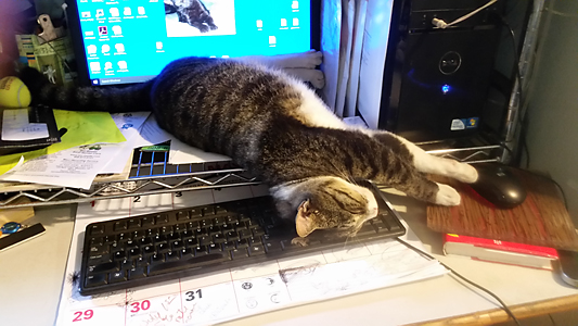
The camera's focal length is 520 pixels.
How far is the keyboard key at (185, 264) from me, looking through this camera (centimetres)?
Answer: 66.2
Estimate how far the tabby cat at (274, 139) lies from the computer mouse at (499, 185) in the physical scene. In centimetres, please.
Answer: 33.8
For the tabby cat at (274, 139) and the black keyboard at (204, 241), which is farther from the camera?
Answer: tabby cat
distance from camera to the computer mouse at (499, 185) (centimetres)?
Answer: 75.3
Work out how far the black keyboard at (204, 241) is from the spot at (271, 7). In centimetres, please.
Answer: 44.8
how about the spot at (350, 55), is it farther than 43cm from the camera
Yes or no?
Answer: Yes.
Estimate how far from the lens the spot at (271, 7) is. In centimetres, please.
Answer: 92.0
